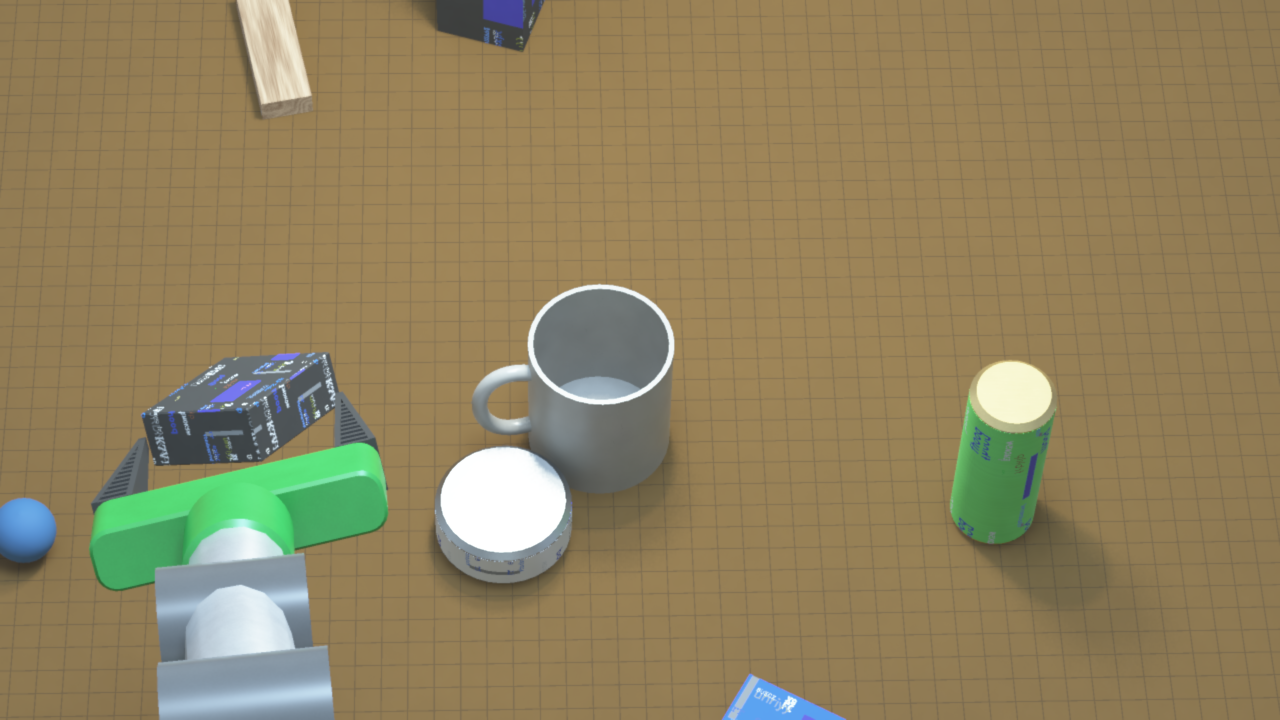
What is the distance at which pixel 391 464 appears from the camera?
2.291 metres

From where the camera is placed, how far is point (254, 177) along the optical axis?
2.420 metres

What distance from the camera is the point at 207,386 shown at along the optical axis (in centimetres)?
187.4

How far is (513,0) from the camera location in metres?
2.445

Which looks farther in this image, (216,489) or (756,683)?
(756,683)

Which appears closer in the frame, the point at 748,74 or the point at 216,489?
the point at 216,489

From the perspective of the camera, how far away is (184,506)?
5.539ft

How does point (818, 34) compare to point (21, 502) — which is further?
point (818, 34)

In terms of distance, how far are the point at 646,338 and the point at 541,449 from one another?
0.316 feet

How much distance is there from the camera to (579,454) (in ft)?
7.378

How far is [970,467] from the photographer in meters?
2.210

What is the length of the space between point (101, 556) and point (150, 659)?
1.751ft

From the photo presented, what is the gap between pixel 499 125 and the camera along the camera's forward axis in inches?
96.47

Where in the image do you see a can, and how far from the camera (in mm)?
(503, 514), 2230 mm

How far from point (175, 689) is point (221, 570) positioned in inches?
8.11

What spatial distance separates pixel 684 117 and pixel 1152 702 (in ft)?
1.750

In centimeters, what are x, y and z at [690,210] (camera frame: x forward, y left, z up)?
(241.3, -3.4, 10.0)

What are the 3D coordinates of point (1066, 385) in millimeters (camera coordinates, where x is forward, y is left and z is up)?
(2338, -276, -17)
